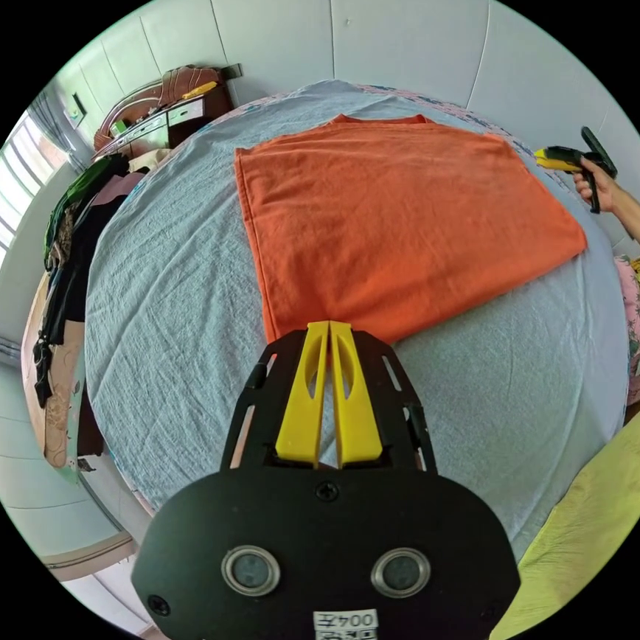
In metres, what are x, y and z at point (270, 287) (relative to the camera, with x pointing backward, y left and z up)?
(-0.233, 0.057, 0.037)

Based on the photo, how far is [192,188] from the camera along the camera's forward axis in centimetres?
35.3

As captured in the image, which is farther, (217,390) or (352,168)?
(352,168)

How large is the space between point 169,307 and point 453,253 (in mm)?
407

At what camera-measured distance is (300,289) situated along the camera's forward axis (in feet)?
0.750

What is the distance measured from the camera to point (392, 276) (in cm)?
22.9

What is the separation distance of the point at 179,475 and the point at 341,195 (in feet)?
1.484

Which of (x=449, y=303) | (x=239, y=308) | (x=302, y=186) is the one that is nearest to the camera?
(x=449, y=303)

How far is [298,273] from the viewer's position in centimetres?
23.7

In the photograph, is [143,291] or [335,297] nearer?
[335,297]

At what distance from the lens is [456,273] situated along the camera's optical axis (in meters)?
0.227

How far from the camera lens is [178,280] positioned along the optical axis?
0.902ft

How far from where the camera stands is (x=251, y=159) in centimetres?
31.5

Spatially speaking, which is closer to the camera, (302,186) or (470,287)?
(470,287)

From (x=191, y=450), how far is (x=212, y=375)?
0.101 metres

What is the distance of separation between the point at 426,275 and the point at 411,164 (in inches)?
9.77

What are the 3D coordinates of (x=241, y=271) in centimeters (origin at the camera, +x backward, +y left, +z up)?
(-26.8, 10.6, 6.6)

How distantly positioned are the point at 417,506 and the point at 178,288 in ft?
1.138

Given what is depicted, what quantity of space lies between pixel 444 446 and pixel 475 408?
0.059 metres

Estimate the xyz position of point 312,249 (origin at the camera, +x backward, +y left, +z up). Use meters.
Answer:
(-0.249, 0.009, 0.087)

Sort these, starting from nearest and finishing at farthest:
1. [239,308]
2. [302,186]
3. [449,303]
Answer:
[449,303] < [239,308] < [302,186]

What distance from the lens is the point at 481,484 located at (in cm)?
15.6

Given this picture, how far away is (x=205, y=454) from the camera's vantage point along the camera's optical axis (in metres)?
0.195
